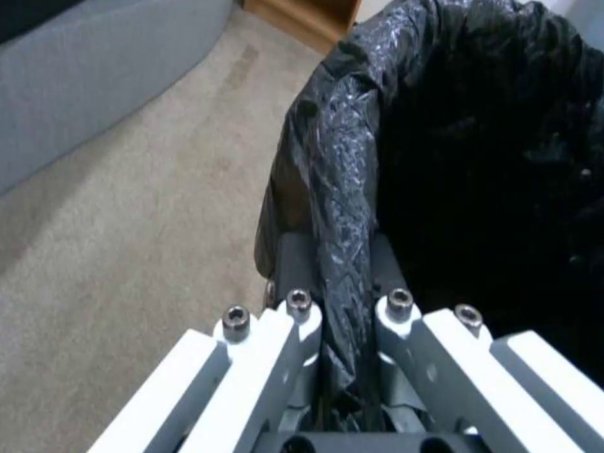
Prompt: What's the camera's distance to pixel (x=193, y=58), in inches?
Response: 32.2in.

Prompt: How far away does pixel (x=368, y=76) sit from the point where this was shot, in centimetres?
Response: 13.5cm.

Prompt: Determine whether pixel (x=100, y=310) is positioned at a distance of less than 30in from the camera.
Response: Yes.

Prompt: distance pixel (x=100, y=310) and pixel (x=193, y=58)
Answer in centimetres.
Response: 56.2cm.

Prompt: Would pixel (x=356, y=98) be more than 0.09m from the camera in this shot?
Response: Yes.

